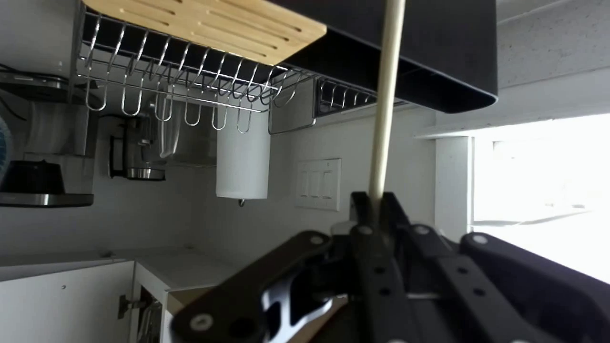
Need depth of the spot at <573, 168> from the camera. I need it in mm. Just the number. 512
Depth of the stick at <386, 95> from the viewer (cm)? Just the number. 13.6
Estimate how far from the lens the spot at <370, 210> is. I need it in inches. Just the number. 5.7
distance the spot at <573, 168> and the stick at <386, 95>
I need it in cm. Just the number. 52.0
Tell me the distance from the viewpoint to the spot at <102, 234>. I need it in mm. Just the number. 1394
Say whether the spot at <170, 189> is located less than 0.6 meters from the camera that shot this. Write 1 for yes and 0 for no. 0
